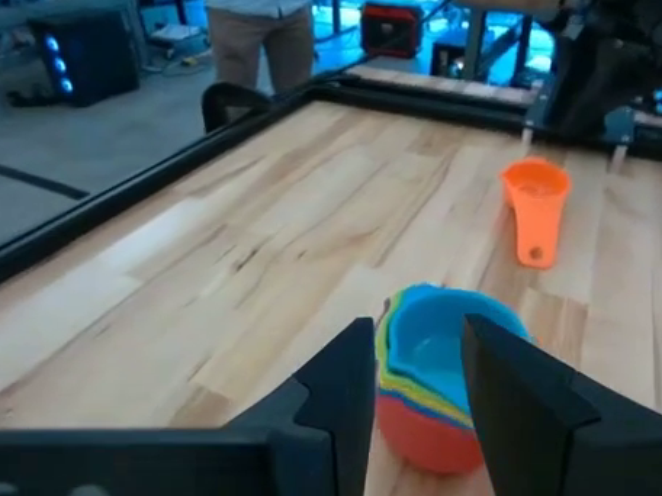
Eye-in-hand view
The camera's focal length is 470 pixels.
- Looking at this photo, what's the depth of the point at x=164, y=385? Round it. Tell me briefly.
- 12 in.
- What's the straight distance from the point at x=349, y=280 over to the point at x=57, y=83? Round it. Tell me briefly.
- About 146 in, straight-line.
- Am I right that the point at x=382, y=193 is closer to the camera than the point at x=349, y=42, or not? (Y/N)
- Y
- By what amount is the point at x=349, y=280 deeper than the point at x=102, y=482? Round it. Answer in a sentence.
- The point at x=349, y=280 is farther by 13 in.
- camera to the point at x=590, y=308 distance pls
Round it. Tell me briefly.
- Close to 13 in.
- Estimate depth: the point at x=57, y=83. Round it. Answer in a sentence.
- I'd estimate 132 in.
- What's the straight distance from the point at x=102, y=482 over to the point at x=590, y=308? Round it. Answer in a sentence.
- That's roughly 14 in.
